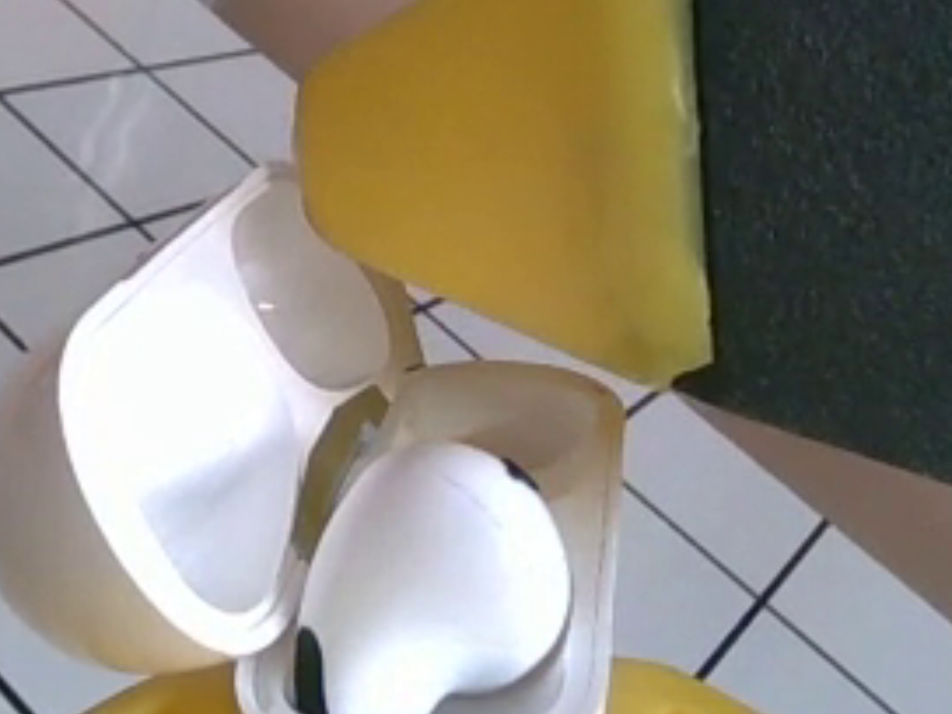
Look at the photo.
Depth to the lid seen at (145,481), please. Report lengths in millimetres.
81 millimetres.
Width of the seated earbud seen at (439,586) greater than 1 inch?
No.
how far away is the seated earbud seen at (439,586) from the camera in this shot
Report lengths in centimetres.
8 centimetres.
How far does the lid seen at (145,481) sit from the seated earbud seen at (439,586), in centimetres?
2 centimetres.
